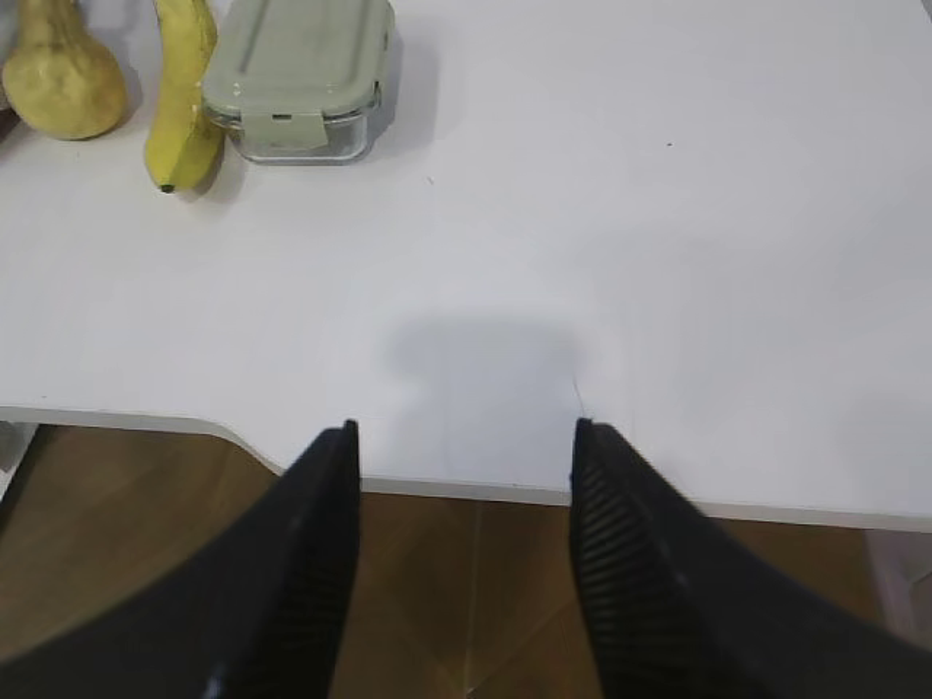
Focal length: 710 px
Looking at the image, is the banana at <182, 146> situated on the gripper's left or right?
My answer: left.
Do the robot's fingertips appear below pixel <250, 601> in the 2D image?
No.
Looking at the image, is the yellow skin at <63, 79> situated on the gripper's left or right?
My answer: left.
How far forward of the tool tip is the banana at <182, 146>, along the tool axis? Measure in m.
Approximately 0.330 meters.
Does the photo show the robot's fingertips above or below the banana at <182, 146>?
The robot's fingertips appear below the banana at <182, 146> in the photo.
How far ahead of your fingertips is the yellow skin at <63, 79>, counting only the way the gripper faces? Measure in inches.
Approximately 14.4 inches.
